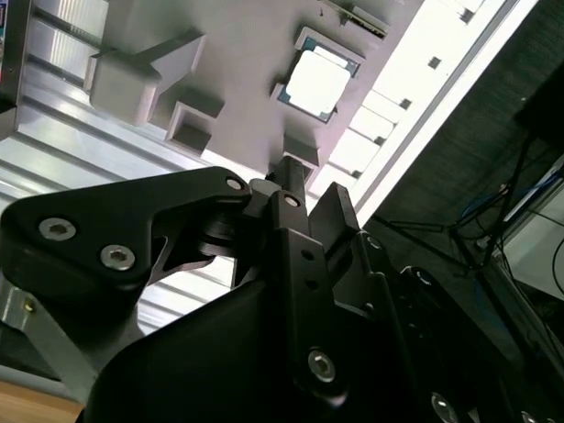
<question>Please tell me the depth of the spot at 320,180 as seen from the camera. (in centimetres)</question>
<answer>36.5 cm</answer>
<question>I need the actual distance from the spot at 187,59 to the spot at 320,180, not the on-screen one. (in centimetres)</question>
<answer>16.6 cm</answer>
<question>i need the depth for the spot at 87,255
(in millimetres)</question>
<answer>69 mm</answer>
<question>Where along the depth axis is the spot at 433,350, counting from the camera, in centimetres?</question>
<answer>8.2 cm</answer>
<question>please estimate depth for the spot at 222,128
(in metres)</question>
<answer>0.332 m</answer>
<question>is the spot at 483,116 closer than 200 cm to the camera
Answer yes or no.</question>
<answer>yes</answer>
